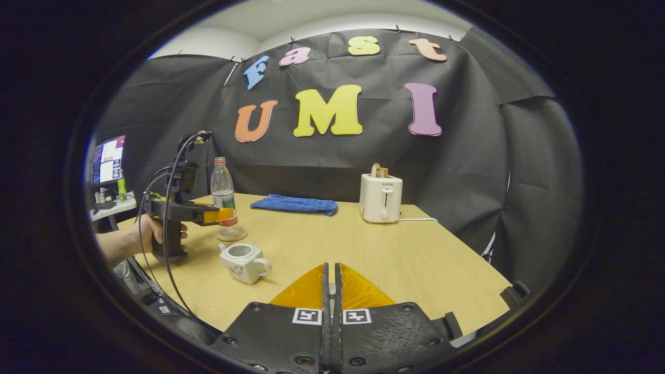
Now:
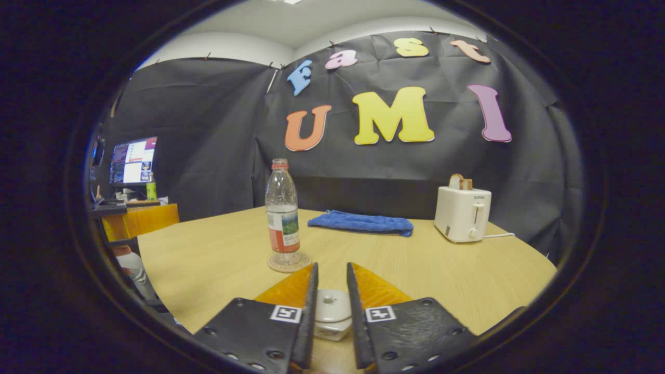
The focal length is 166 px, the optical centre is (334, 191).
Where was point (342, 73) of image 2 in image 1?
[292, 70]
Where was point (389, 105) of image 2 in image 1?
[327, 101]
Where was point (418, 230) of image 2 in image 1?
[343, 211]
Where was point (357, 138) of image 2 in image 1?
[296, 131]
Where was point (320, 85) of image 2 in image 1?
[271, 81]
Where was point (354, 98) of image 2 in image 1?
[297, 95]
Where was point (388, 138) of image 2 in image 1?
[322, 131]
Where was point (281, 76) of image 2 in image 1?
[240, 69]
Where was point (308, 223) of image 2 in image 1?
[251, 205]
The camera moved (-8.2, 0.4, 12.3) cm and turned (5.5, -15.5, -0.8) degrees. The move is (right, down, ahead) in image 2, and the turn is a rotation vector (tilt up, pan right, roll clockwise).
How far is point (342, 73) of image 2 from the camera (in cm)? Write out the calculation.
Match in image 1: (292, 70)
Lens distortion: too large to triangulate
Depth ≈ 76.7 cm
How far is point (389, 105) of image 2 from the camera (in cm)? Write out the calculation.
Match in image 1: (327, 101)
Lens distortion: too large to triangulate
Depth ≈ 63.9 cm
